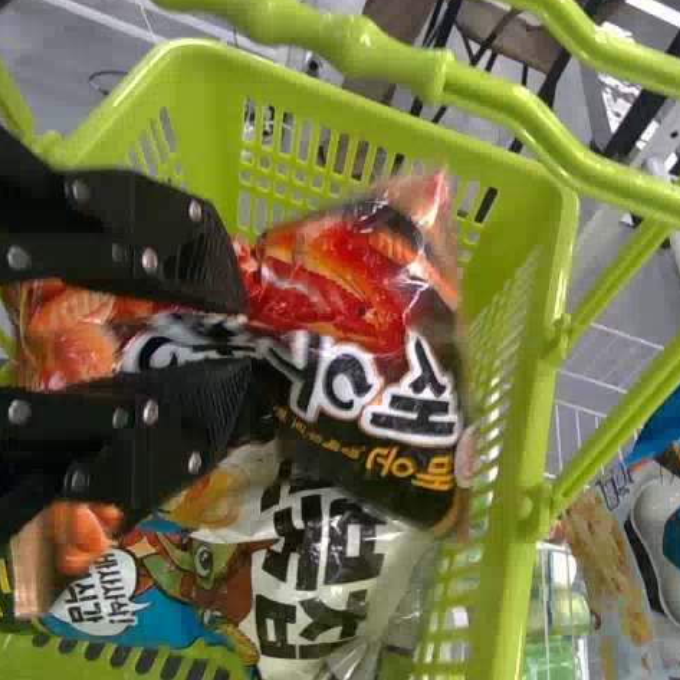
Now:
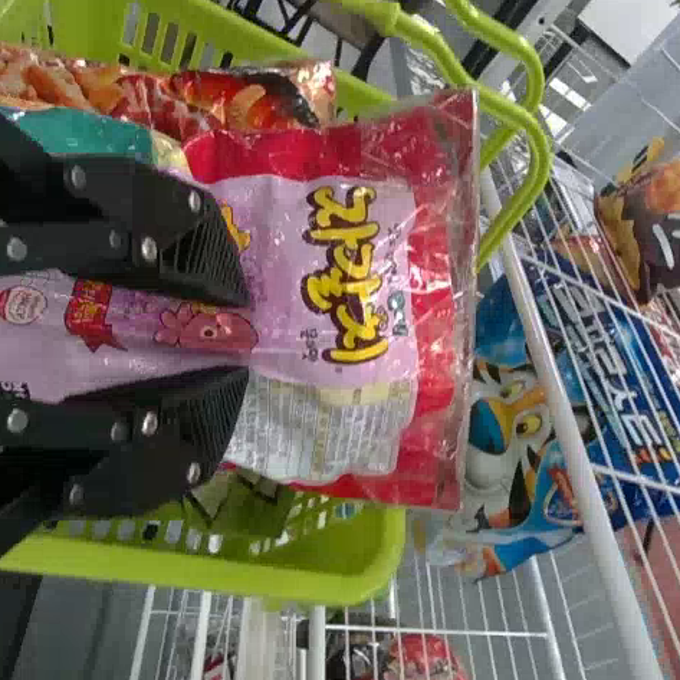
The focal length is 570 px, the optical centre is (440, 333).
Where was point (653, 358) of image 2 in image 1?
out of view
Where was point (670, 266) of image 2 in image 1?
out of view
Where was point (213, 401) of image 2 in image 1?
on the gripper
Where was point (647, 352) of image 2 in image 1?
out of view
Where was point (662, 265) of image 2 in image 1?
out of view
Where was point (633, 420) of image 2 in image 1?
out of view
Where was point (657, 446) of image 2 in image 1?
out of view
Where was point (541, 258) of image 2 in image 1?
out of view
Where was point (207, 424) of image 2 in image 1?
on the gripper
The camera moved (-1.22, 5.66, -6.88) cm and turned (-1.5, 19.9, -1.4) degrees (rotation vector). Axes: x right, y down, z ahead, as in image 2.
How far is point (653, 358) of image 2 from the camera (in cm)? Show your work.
Match in image 1: out of view, so can't triangulate
Depth ≈ 48.5 cm
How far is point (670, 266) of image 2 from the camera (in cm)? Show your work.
Match in image 1: out of view, so can't triangulate
Depth ≈ 46.1 cm
